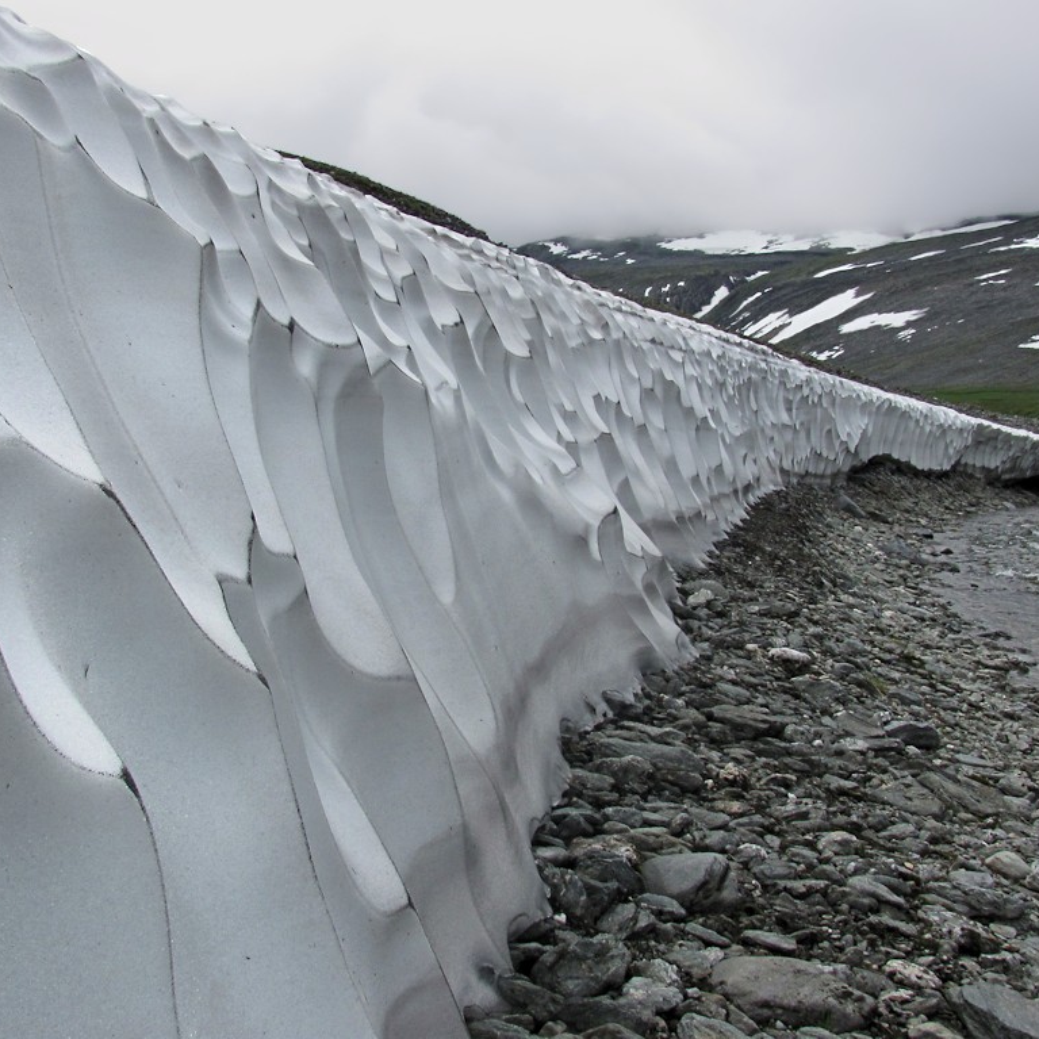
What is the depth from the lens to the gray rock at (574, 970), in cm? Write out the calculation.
Opposite edges: (530, 972), (630, 961)
Actual size parallel to the image plane ≈ 19.2 cm
Size in pixels = √((630 − 530)² + (972 − 961)²) = 101 px
Focal length ≈ 1000 px
Depth = focal length × actual size ÷ size in pixels = 1000 × 19.2 ÷ 101 = 190.1 cm
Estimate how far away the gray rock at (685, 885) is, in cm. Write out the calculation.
Opposite edges: (642, 882), (738, 883)
Actual size parallel to the image plane ≈ 21.7 cm
Size in pixels = √((738 − 642)² + (883 − 882)²) = 96 px
Depth = focal length × actual size ÷ size in pixels = 1000 × 21.7 ÷ 96 = 226.0 cm
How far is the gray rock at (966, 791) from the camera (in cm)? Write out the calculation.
Opposite edges: (919, 775), (1015, 814)
Actual size parallel to the image plane ≈ 32.8 cm
Size in pixels = √((1015 − 919)² + (814 − 775)²) = 104 px
Depth = focal length × actual size ÷ size in pixels = 1000 × 32.8 ÷ 104 = 315.4 cm
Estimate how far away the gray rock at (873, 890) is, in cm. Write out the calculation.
Opposite edges: (846, 883), (907, 902)
Actual size parallel to the image plane ≈ 15.1 cm
Size in pixels = √((907 − 846)² + (902 − 883)²) = 64 px
Depth = focal length × actual size ÷ size in pixels = 1000 × 15.1 ÷ 64 = 235.9 cm
